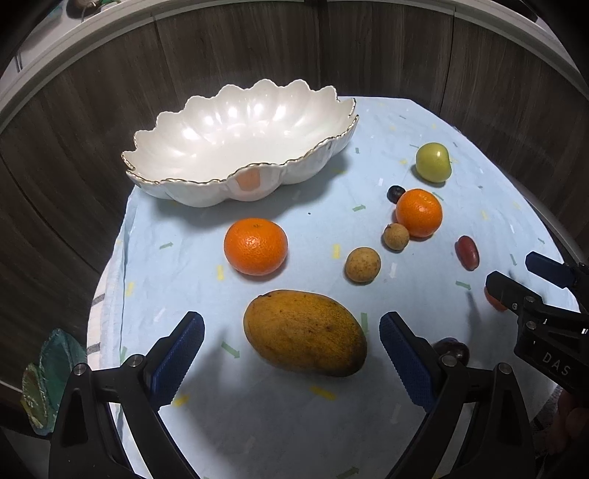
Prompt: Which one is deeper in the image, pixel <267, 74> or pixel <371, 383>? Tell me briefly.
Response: Pixel <267, 74>.

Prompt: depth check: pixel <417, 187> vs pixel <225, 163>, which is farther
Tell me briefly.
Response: Pixel <225, 163> sits farther back.

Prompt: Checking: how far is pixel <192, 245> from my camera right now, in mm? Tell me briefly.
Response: Estimated at 196 millimeters.

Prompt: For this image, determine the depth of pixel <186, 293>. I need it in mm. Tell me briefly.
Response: That's 168 millimeters.

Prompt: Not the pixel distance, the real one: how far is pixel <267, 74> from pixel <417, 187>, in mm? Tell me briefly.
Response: That's roughly 487 millimeters.

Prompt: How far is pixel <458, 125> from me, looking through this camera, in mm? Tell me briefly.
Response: Pixel <458, 125> sits about 353 millimeters away.

